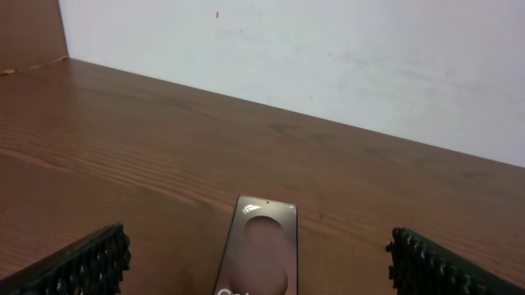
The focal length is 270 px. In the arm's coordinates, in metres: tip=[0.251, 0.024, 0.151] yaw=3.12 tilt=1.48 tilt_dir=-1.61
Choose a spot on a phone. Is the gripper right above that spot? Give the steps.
Phone: pixel (257, 269)
Going straight down, the gripper lands: below the picture
Error right in the picture ≈ 0.026 m
Error up in the picture ≈ 0.098 m
Picture right, in the arm's axes = (cos(yaw), sin(yaw)) = (cos(3.12), sin(3.12)) = (-1.000, 0.022)
Picture up, in the arm's axes = (-sin(yaw), cos(yaw)) = (-0.022, -1.000)
Move = error right × picture right + error up × picture up = 0.026 × (-1.000, 0.022) + 0.098 × (-0.022, -1.000) = (-0.028, -0.097) m
Goal = tip + move = (0.251, 0.024) + (-0.028, -0.097) = (0.223, -0.073) m
Distance to move = √((-0.028)² + (-0.097)²) = 0.101 m
Lined up (within 0.02 m)? 0.101 ≥ 0.02, so no
